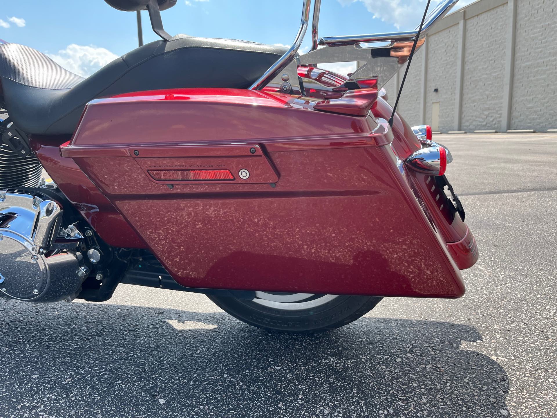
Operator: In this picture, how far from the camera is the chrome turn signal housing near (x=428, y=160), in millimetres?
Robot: About 986 mm from the camera.
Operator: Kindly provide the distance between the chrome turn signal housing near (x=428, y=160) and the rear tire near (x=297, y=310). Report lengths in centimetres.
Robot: Best guess: 43.7 cm.
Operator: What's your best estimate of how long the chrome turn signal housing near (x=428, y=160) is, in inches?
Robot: Around 2.8 in, longest side.
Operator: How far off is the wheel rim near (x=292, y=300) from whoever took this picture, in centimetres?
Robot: It's about 121.1 cm away.
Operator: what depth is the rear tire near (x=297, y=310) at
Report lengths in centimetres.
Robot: I'd estimate 121.7 cm.
